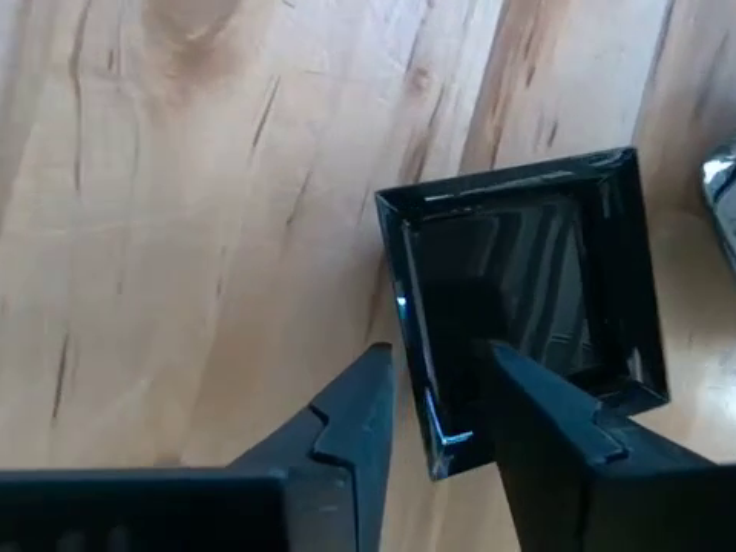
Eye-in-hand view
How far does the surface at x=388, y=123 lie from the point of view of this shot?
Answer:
It's 11.6 cm away.
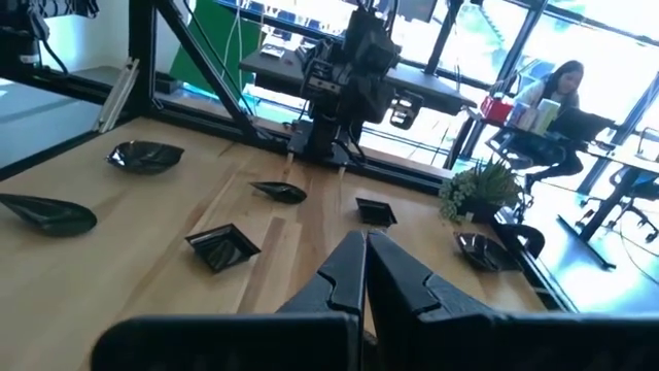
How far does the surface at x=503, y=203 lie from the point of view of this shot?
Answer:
It's 61.9 cm away.
